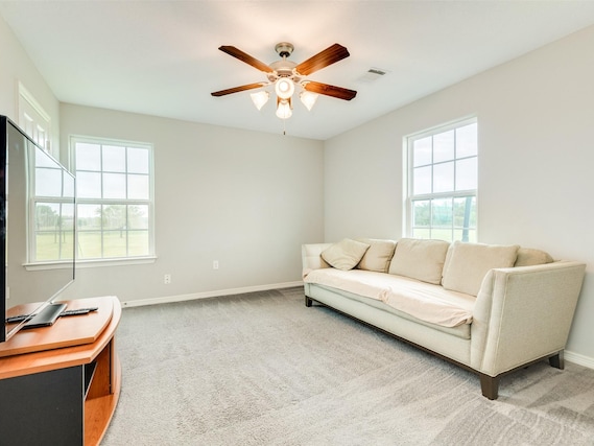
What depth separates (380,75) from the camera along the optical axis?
115 inches

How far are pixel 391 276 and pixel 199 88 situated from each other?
2812mm

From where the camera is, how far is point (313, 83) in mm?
2355

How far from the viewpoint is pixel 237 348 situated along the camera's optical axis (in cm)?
262

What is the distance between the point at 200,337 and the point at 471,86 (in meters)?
3.54

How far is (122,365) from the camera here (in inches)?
90.0

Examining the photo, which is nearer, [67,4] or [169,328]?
[67,4]

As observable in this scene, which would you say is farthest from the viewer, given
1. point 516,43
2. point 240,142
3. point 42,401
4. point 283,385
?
point 240,142

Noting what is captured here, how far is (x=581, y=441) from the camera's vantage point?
152 cm

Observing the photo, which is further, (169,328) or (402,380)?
(169,328)

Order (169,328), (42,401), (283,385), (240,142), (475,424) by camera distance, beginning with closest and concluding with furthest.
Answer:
(42,401) → (475,424) → (283,385) → (169,328) → (240,142)

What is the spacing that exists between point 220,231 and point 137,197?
116 centimetres

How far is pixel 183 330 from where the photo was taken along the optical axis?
3.01 metres

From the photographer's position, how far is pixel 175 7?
1.95 meters

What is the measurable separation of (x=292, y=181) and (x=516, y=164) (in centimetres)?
303

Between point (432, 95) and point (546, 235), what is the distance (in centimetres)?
181

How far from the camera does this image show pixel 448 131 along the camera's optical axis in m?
3.33

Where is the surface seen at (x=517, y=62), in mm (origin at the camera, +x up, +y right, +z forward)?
(1380, 1890, 2643)

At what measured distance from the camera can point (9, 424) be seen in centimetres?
119

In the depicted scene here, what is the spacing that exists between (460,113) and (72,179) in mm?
3480

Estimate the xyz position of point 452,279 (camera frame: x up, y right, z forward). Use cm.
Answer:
(-49, 135, 267)

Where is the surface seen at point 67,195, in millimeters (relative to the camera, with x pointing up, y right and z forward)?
(185, -1569, 2062)

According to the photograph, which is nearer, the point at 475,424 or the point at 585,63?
the point at 475,424
